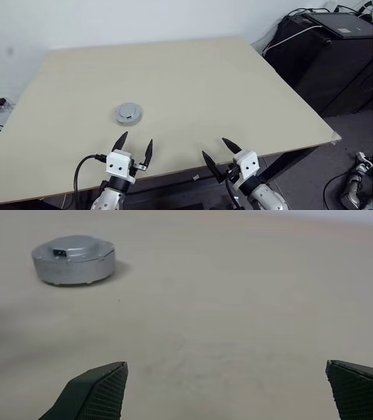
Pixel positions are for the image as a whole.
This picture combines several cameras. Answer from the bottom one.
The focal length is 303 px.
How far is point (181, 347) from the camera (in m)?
0.239
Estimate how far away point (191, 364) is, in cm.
22.2
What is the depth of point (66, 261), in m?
0.325
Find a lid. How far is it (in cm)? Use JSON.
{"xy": [74, 248], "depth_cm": 33.8}
